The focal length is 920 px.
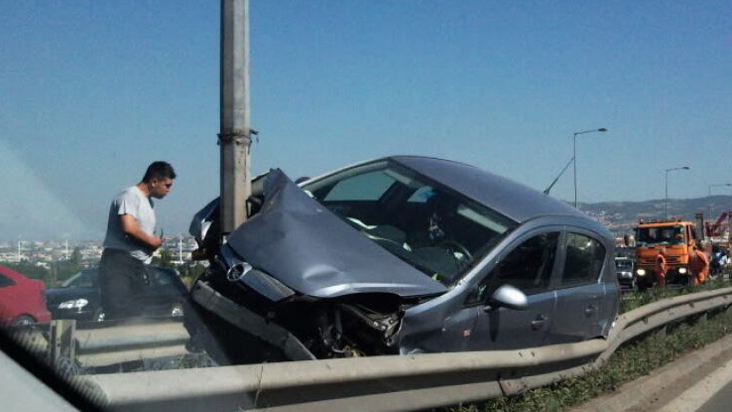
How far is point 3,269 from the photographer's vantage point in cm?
258

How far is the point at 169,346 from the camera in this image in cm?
510

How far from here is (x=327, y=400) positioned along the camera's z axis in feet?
13.4

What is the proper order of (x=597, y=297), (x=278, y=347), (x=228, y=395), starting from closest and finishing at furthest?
(x=228, y=395), (x=278, y=347), (x=597, y=297)

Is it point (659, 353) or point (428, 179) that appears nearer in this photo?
point (428, 179)

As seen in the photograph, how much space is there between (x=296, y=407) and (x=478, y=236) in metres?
2.76

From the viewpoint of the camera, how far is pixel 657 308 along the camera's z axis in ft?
34.6

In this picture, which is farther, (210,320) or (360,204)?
(360,204)

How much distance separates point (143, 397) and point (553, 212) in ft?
15.9

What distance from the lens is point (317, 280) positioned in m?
5.12

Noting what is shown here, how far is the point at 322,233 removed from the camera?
5.71 metres

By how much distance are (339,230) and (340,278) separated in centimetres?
72

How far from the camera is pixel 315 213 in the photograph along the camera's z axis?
19.5 feet

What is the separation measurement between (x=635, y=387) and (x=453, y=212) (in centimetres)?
300

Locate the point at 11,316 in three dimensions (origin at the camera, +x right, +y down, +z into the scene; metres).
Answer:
(-0.84, 0.26, 2.24)

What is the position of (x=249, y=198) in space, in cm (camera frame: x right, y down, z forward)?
(-79, -5, 634)

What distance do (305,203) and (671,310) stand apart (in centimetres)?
697

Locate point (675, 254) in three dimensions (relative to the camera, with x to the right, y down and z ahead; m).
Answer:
(11.79, 1.85, 34.61)

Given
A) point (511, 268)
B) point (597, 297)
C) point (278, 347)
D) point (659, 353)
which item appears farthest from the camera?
point (659, 353)

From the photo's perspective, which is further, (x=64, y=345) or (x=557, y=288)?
(x=557, y=288)

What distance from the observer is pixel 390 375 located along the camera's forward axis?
4.52 m

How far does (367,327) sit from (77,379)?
2908mm

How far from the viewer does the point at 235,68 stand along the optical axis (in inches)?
237
